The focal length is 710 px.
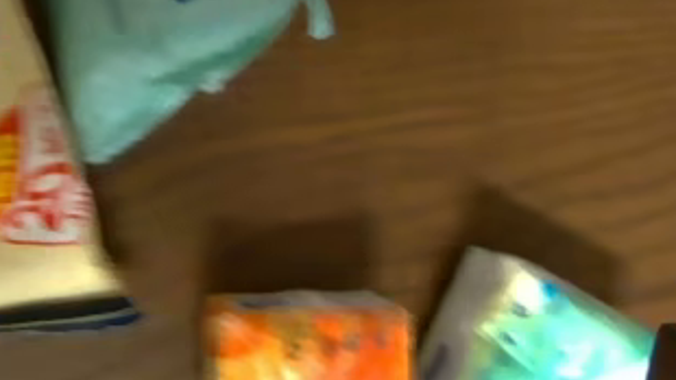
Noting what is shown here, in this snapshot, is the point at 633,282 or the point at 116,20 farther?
the point at 633,282

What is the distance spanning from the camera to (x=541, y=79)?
0.828 ft

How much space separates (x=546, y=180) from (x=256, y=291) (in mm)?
110

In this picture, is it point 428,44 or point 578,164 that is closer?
point 428,44

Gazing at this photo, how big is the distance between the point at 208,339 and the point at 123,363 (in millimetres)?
25

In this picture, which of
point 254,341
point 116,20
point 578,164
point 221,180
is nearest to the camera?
point 116,20

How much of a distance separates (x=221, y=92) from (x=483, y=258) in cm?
9.4

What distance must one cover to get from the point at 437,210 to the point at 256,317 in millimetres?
77

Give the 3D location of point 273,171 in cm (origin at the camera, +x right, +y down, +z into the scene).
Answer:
(-2.0, -0.6, 21.1)

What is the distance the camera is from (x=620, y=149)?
0.873 feet

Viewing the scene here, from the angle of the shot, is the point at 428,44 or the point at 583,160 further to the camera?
the point at 583,160

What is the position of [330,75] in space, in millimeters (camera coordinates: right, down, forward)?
(-3, -36, 218)

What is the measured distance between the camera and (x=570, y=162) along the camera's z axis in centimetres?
25.6

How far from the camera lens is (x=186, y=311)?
200mm

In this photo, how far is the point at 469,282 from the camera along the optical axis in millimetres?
222

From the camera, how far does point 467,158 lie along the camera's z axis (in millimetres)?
239

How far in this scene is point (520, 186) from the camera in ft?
0.812

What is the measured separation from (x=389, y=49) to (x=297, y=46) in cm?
3.1

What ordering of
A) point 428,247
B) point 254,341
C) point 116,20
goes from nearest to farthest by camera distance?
point 116,20
point 254,341
point 428,247

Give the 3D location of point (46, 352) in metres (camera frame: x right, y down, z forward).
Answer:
(-0.077, 0.043, 0.185)

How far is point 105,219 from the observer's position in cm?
19.0

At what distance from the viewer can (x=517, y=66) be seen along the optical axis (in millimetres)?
248

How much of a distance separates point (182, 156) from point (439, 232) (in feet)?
0.288
